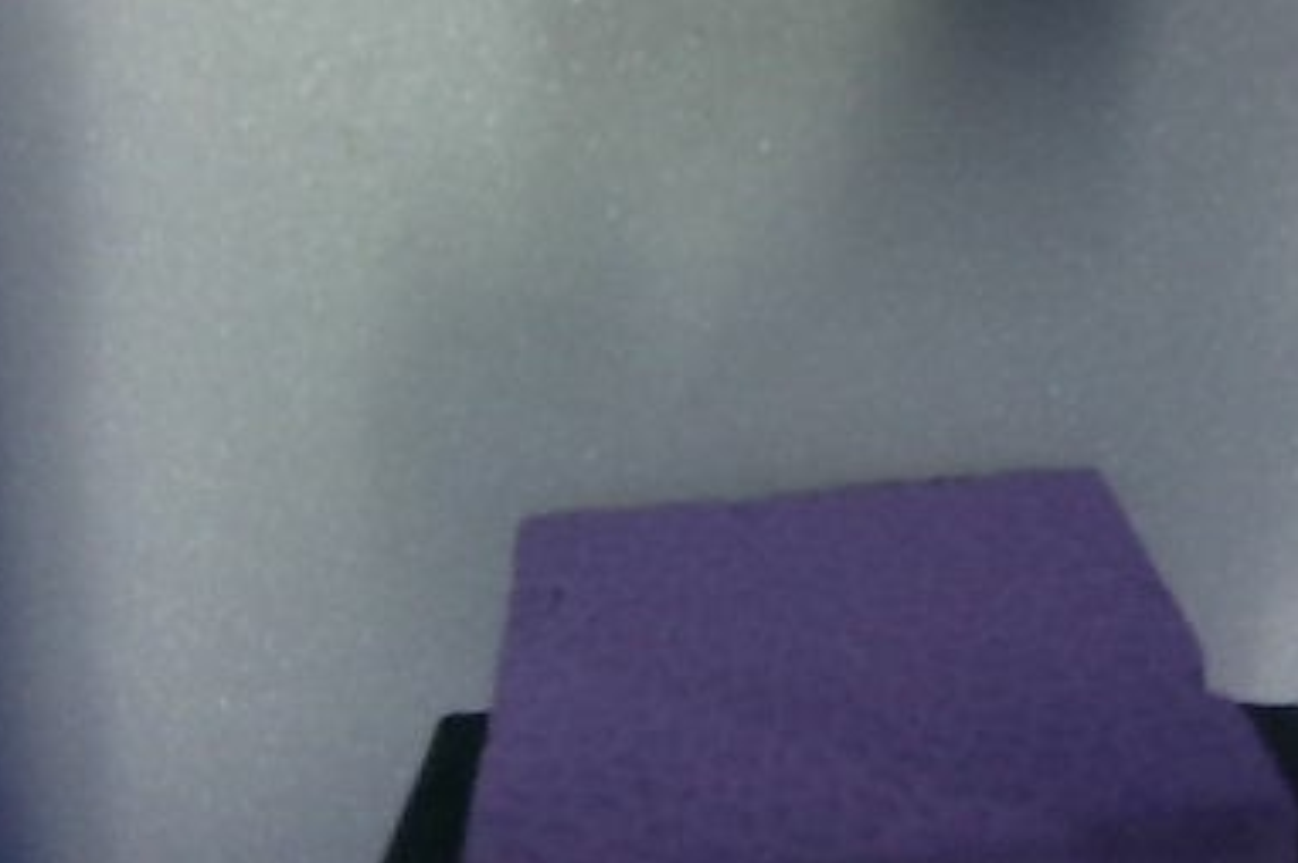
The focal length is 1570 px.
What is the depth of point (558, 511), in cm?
17.3
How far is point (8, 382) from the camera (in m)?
0.17
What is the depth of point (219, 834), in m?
0.18
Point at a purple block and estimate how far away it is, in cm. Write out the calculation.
Position in the image: (868, 755)
Opposite edges: (490, 750), (1262, 750)
Size in the image = 1262 - 490 = 772 px
Physical size ≈ 6.3 cm
Distance from the camera = focal length · physical size / size in the image = 1570 · 6.3 / 772 = 12.8 cm
